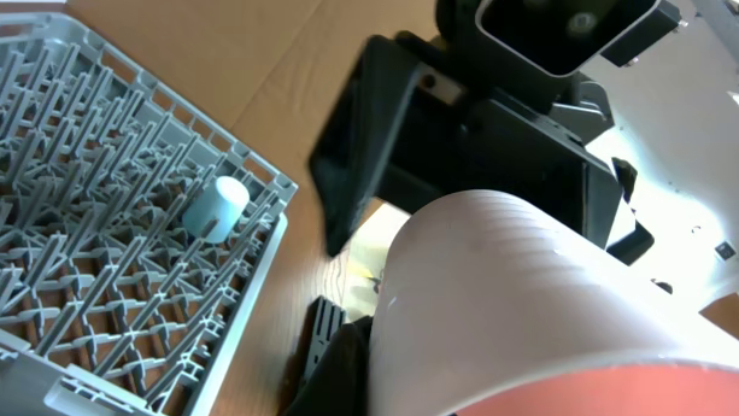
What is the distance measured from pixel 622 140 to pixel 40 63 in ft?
13.691

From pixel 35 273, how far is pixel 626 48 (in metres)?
0.512

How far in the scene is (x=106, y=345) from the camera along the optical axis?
0.415 metres

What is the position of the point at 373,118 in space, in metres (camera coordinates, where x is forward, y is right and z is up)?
(0.126, 0.001, 0.029)

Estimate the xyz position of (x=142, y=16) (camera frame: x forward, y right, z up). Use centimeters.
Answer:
(82.6, -48.3, 40.8)

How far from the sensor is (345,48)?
843mm

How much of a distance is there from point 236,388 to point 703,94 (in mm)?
4390

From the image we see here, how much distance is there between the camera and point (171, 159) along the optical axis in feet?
2.166

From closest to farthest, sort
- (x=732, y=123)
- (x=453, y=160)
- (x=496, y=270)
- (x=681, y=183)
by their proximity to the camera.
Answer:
(x=496, y=270), (x=453, y=160), (x=732, y=123), (x=681, y=183)

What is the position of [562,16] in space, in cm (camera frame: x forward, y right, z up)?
(13.0, 6.5, 6.5)

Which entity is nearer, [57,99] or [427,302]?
[427,302]

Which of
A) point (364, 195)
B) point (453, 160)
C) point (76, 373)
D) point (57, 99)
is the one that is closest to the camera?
point (364, 195)

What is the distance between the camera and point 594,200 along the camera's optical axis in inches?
5.83

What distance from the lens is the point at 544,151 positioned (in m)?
0.161

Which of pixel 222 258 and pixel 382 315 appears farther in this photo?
pixel 222 258

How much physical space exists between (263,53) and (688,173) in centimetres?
433.8

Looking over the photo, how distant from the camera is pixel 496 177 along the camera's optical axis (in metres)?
0.174

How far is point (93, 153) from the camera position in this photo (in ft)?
1.872

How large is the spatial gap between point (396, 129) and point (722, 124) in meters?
4.653

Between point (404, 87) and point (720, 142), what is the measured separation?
4707 mm

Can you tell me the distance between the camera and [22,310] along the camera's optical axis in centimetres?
38.2

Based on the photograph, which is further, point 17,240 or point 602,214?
point 17,240

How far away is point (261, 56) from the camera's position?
2.812 ft
